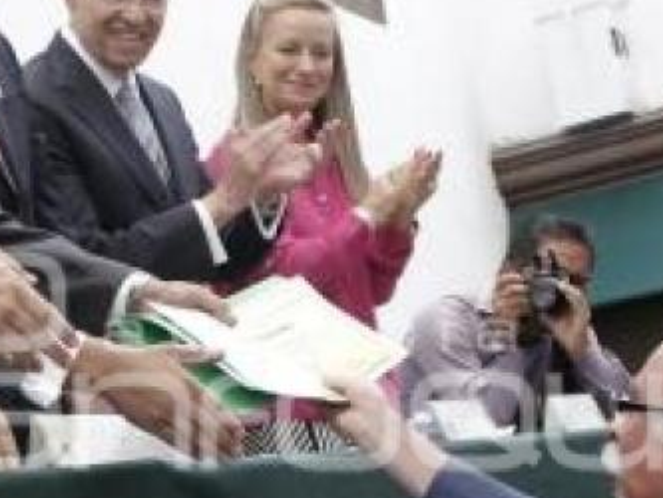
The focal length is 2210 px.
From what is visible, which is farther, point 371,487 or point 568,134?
point 568,134

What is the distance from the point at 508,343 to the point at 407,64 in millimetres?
4993

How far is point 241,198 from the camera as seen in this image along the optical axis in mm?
3518

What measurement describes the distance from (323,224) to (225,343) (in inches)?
56.0

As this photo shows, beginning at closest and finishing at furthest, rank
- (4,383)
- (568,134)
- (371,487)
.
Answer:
(4,383) → (371,487) → (568,134)

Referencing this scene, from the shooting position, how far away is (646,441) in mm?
2717

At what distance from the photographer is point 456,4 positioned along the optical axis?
11.3 metres

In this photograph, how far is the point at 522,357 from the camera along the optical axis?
524cm

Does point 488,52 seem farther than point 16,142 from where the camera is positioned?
Yes

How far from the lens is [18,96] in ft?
12.0

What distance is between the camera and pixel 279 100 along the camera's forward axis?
4.24 meters

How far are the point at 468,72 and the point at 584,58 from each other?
1.90 feet

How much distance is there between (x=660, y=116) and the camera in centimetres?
1132

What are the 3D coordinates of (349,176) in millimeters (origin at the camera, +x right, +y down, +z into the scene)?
(61, -253, 7786)

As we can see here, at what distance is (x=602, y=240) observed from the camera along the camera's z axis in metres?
11.3

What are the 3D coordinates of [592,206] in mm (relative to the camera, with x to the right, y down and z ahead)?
(1324, -215, 11449)

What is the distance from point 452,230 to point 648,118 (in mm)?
1573

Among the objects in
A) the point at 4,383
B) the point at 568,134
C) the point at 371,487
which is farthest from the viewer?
the point at 568,134

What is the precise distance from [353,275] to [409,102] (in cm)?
595

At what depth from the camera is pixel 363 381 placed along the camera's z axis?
3.04 m

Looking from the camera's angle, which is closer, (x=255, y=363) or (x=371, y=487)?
(x=255, y=363)

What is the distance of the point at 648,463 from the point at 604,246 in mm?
8670

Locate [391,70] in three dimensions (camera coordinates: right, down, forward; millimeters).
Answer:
(260, -781, 9830)
